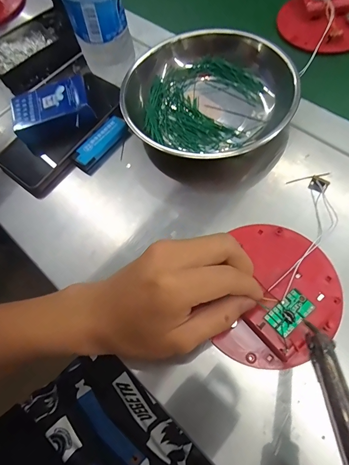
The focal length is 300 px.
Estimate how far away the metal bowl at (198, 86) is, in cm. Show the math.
Opposite edges: (120, 94), (300, 94)
Real span ≈ 19.7 cm
Span in the image = 300 − 120 = 180 px
Depth = focal length × real span / span in the image = 300 × 19.7 / 180 = 32.8 cm
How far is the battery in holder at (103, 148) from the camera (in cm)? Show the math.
Opposite edges: (78, 167), (124, 121)
Real span ≈ 7.6 cm
Span in the image = √((124 − 78)² + (167 − 121)²) = 65 px
Depth = focal length × real span / span in the image = 300 × 7.6 / 65 = 35.1 cm
